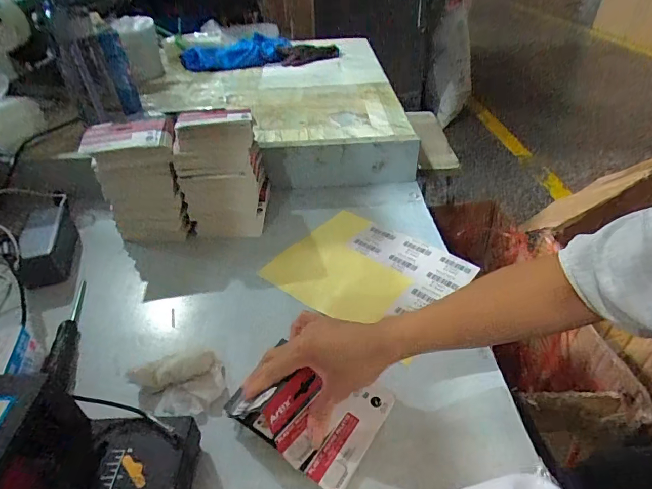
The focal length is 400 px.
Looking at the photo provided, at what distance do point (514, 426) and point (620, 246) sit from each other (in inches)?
7.46

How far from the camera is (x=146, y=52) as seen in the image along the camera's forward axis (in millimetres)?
1124

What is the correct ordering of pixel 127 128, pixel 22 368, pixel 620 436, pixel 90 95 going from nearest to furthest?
pixel 22 368
pixel 620 436
pixel 127 128
pixel 90 95

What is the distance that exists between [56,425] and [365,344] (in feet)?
0.825

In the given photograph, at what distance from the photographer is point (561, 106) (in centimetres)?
173.4

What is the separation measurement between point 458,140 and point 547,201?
0.509m

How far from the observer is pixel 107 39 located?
725 mm

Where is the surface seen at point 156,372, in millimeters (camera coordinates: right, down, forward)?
(-174, 132, 408)

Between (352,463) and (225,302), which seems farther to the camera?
(225,302)

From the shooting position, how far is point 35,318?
0.486m

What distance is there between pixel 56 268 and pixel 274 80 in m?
0.755

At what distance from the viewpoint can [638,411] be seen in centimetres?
47.2

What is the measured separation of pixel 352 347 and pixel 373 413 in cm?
7.9

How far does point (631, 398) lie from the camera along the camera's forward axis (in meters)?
0.485

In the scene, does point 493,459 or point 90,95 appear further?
point 90,95

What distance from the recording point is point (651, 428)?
460mm

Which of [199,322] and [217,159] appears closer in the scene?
[199,322]

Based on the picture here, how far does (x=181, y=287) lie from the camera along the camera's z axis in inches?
20.66

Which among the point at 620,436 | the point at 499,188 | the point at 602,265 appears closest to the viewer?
the point at 602,265

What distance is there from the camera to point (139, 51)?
108.6 centimetres

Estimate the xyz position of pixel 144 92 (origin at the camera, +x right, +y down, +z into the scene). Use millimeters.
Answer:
(-405, -338, 886)

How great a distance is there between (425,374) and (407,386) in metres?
0.026

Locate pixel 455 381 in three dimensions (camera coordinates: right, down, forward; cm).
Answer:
(13.5, 14.4, 41.6)
